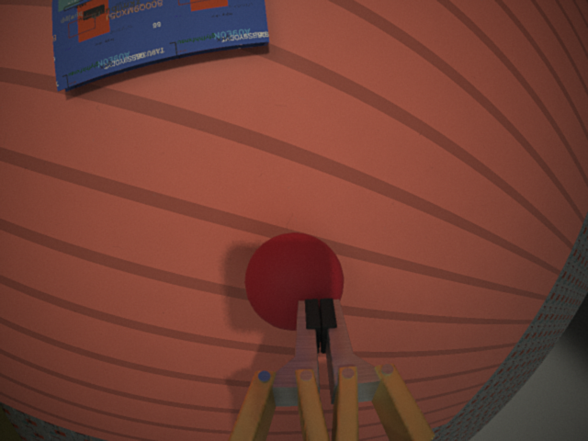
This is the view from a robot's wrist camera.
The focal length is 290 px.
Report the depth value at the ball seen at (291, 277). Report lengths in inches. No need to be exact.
approximately 5 inches
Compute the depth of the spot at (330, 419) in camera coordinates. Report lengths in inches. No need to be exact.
approximately 11 inches
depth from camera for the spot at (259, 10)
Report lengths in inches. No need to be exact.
approximately 5 inches
